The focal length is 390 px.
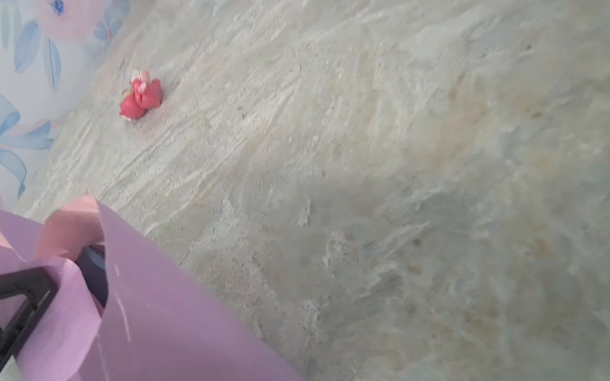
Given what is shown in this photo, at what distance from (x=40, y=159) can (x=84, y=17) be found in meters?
0.259

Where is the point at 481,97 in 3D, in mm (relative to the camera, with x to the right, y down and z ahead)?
(105, -52, 310)

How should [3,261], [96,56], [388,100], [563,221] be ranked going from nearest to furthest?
[3,261] < [563,221] < [388,100] < [96,56]

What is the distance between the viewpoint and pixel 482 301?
242 millimetres

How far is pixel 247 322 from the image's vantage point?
11.13 inches

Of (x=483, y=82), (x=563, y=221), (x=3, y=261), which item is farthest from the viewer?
(x=483, y=82)

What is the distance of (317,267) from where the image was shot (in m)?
0.287

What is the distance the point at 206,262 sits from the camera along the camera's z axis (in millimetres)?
327

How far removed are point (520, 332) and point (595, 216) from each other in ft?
0.216

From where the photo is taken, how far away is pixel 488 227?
0.862 feet

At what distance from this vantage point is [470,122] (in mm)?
303

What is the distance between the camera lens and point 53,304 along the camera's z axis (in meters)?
0.170

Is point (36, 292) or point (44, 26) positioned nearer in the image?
point (36, 292)

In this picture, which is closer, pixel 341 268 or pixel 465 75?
pixel 341 268

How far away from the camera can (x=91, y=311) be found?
159 millimetres

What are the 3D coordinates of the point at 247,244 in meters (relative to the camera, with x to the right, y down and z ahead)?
(-0.048, 0.042, 0.320)

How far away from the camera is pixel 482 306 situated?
9.45 inches

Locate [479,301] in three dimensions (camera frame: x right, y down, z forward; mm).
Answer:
(88, 58, 242)

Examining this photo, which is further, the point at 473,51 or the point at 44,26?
the point at 44,26

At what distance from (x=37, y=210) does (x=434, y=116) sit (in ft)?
1.675

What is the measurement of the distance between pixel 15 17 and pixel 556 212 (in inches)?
29.16

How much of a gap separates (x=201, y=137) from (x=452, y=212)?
25.2 cm

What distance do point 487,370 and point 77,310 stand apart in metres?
0.208
